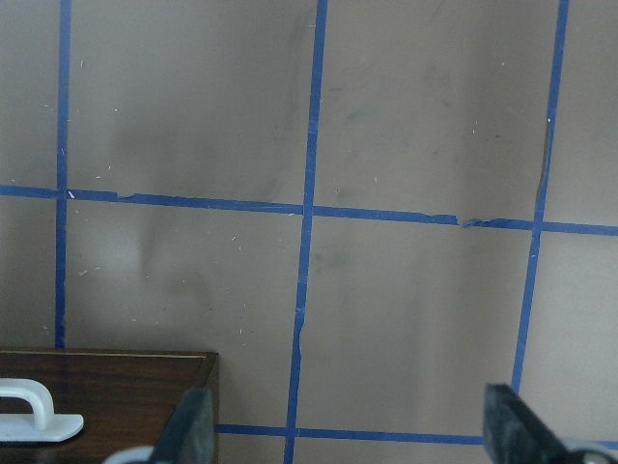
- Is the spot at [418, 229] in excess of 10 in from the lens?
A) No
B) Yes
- B
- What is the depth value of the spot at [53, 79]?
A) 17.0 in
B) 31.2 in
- A
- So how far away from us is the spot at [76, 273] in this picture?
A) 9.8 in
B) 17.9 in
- B
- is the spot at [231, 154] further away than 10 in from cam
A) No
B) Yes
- B
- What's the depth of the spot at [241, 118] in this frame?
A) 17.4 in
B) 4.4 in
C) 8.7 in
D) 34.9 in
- A
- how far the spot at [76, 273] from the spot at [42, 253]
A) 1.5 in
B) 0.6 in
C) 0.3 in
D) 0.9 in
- A
